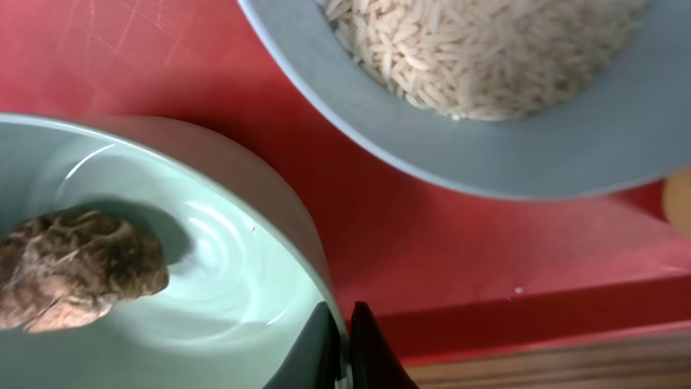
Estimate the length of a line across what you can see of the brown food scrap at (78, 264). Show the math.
Actual span ~ 3.1 cm
Edge pixels: (71, 207), (87, 323)
Span in the image = sqrt((87 - 71)**2 + (323 - 207)**2) = 117 px
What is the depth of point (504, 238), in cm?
12.8
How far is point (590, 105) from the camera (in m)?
0.085
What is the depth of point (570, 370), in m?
0.171
